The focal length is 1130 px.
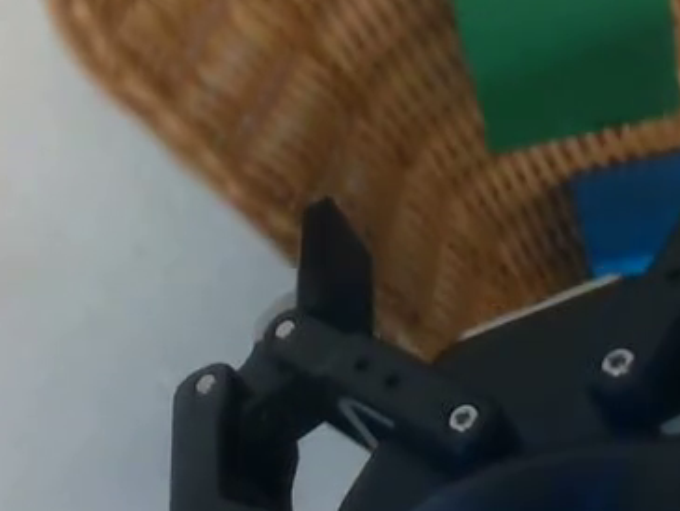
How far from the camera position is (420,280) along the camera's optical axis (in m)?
0.35

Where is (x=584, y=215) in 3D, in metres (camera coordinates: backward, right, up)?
(-0.341, 0.074, 0.012)

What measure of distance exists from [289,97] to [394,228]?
0.05 meters

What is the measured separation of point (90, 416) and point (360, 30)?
0.20 m

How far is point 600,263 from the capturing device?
0.32 m

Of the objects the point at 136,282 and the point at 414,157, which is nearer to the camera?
the point at 414,157

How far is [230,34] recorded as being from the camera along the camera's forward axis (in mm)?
332

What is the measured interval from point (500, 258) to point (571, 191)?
3.6 cm

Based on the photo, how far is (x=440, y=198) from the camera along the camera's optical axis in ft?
1.21

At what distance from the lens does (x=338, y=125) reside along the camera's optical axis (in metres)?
0.34

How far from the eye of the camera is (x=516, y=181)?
36.6 cm

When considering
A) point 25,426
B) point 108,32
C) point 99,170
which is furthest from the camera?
point 25,426

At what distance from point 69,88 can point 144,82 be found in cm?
7.1

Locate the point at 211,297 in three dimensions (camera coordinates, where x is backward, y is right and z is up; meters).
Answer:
(-0.414, -0.047, -0.015)

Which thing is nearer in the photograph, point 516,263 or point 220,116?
point 220,116

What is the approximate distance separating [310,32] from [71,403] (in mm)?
190

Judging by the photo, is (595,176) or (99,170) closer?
(595,176)

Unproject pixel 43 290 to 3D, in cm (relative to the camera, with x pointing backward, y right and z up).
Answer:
(-41.3, -10.7, -1.3)

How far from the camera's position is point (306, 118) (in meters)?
0.34

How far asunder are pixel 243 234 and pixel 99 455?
13.1 cm

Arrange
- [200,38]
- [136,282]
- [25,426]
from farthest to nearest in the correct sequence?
[25,426]
[136,282]
[200,38]

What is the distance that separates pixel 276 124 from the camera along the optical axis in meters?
0.33

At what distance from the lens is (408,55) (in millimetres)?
346
